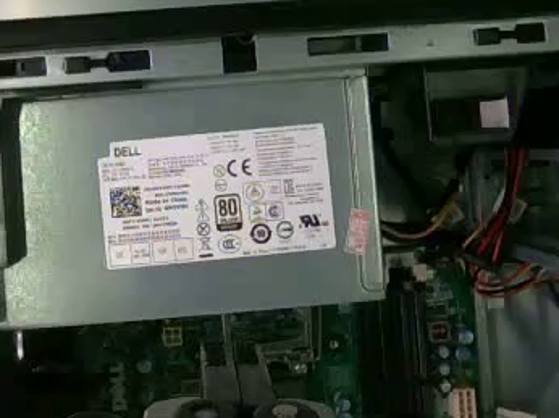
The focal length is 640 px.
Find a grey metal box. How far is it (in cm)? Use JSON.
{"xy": [62, 284], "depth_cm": 21.3}
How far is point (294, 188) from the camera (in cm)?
21.6
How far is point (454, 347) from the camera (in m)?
0.350
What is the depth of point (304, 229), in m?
0.216
